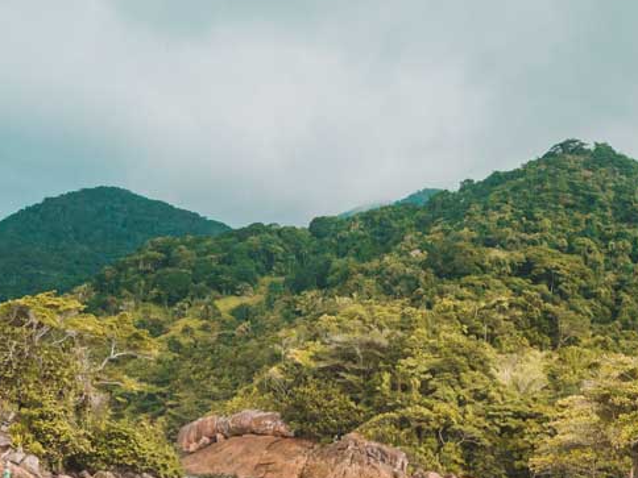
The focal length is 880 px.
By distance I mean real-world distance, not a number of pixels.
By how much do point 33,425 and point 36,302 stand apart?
5.88 m

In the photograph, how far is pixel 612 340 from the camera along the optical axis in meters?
75.8

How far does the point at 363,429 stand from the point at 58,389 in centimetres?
2731

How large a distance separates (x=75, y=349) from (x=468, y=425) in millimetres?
29524

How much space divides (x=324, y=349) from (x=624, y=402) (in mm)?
32749

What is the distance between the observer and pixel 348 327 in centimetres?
7271

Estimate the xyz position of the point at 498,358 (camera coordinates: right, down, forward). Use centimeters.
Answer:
(1463, 982, 6984)

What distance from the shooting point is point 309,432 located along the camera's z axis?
213 ft

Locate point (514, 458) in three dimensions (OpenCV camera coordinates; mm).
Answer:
(13927, 15708, 60692)

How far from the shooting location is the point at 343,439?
5951 centimetres

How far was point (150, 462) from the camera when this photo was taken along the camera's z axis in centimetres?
4040

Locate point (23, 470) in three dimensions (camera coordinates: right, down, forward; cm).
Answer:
(-1175, 932, 3515)

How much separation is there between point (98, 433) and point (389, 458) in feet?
74.3

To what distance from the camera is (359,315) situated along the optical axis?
76.2 meters

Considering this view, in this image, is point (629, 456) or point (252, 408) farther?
point (252, 408)

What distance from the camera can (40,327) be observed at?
4154 centimetres

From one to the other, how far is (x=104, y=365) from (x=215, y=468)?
2097 cm

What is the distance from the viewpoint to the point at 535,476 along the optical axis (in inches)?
2309

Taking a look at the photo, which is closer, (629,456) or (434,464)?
(629,456)

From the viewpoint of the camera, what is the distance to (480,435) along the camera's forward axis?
60421mm
